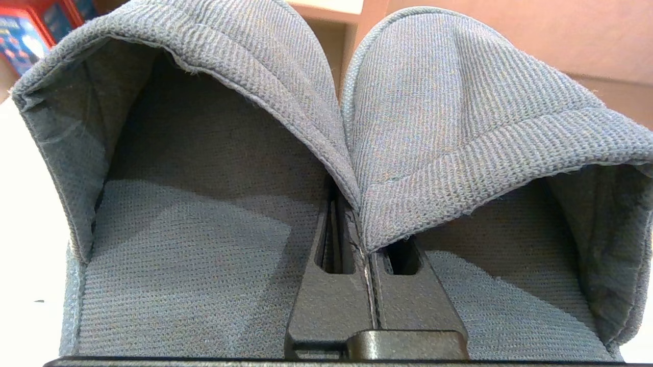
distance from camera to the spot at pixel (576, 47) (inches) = 41.9
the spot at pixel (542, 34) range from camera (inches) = 40.6
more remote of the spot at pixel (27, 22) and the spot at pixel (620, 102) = spot at pixel (620, 102)
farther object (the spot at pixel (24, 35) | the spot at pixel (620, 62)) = spot at pixel (620, 62)
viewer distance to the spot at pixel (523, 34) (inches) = 40.9
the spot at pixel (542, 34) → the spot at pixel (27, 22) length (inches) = 53.4
